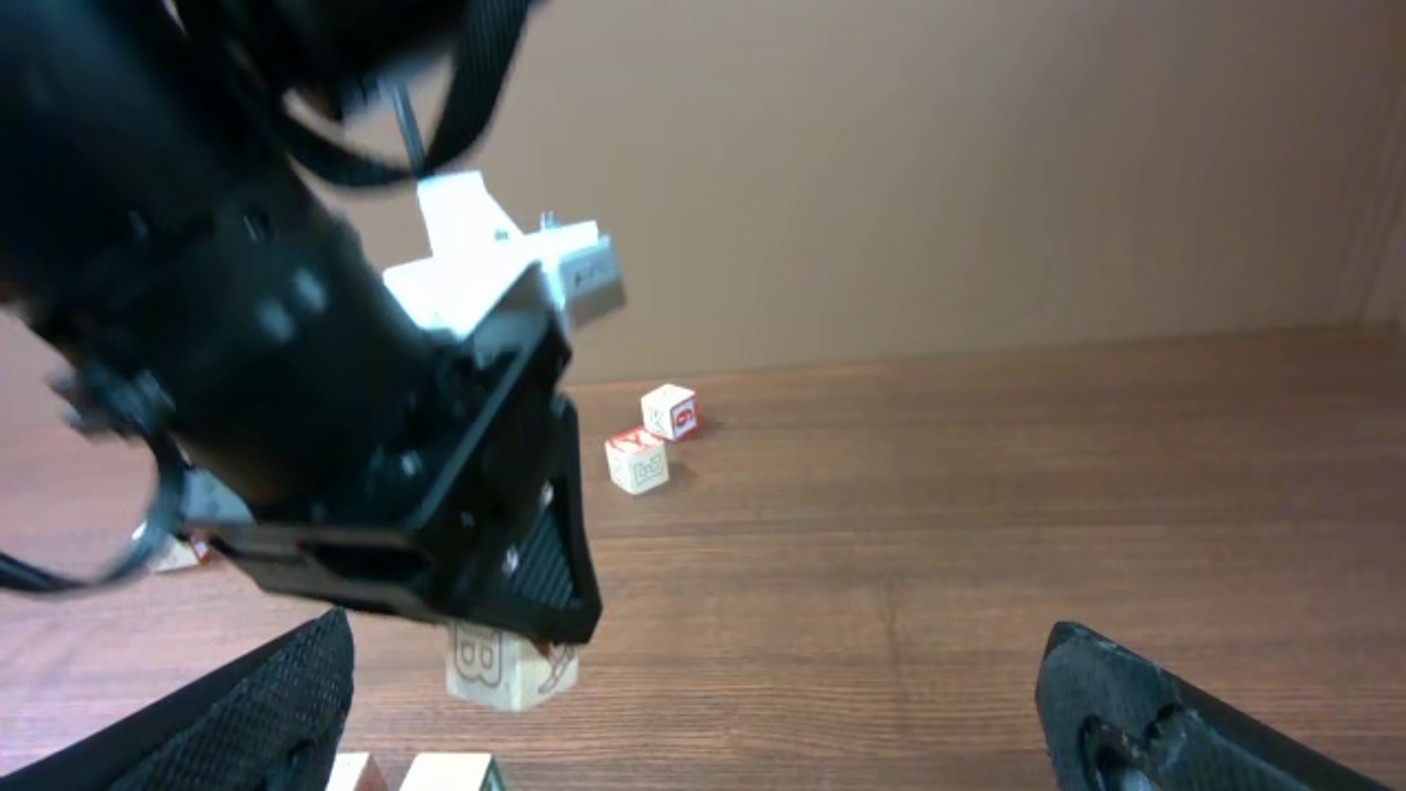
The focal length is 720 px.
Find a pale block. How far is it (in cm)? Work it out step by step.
Pixel: (638, 458)
Edge pixels: (628, 431), (647, 489)
Size in pixels = √((647 - 628)² + (489 - 431)²) = 61 px
Real size ≈ 4.1 cm
Depth = focal length × real size / size in pixels = 720 × 4.1 / 61 = 48.4 cm
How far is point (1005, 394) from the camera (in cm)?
53.7
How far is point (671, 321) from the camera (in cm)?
61.9
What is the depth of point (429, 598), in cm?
14.2
